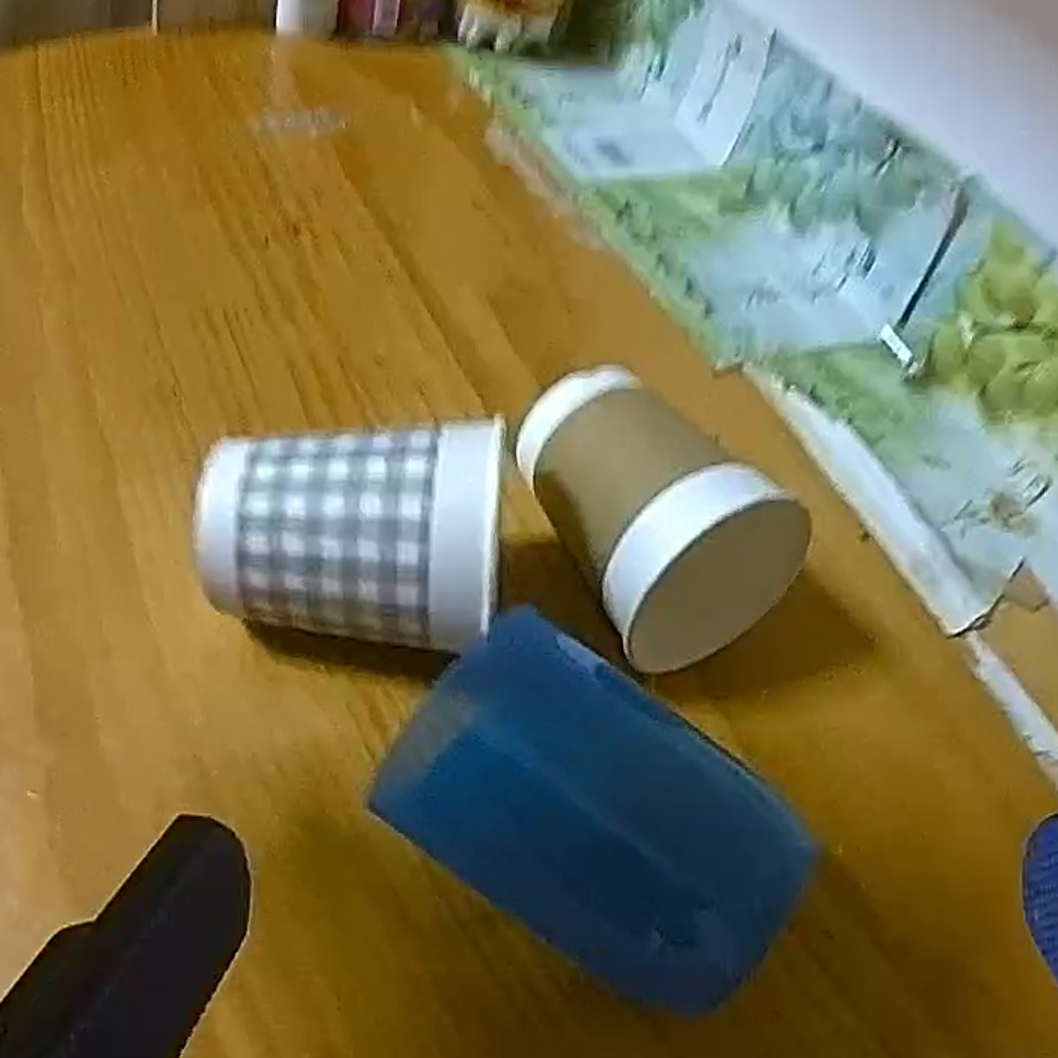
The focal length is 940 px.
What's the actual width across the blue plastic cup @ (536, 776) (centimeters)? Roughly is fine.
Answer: 6
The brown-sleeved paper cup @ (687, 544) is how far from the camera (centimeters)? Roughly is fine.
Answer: 25
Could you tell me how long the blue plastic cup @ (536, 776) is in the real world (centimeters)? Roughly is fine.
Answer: 10
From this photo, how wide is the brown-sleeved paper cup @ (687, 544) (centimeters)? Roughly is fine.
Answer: 5
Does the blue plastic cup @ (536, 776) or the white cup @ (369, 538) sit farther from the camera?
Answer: white cup
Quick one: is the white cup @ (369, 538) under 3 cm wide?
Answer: no
